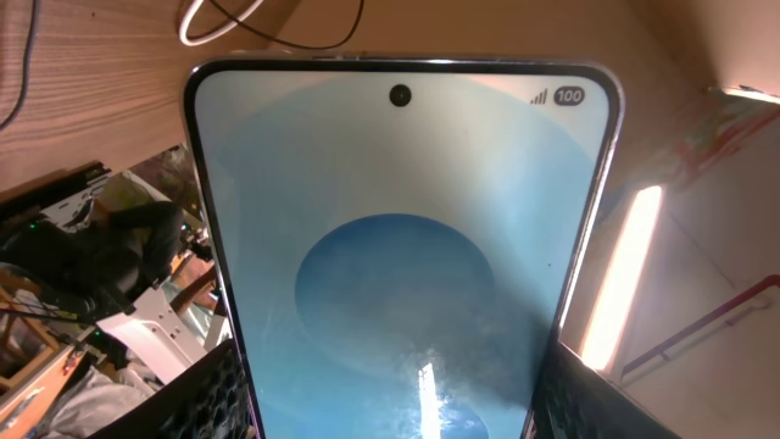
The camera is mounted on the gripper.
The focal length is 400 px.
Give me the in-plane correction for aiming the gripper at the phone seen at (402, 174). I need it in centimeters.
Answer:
0.3cm to the right / 4.9cm up
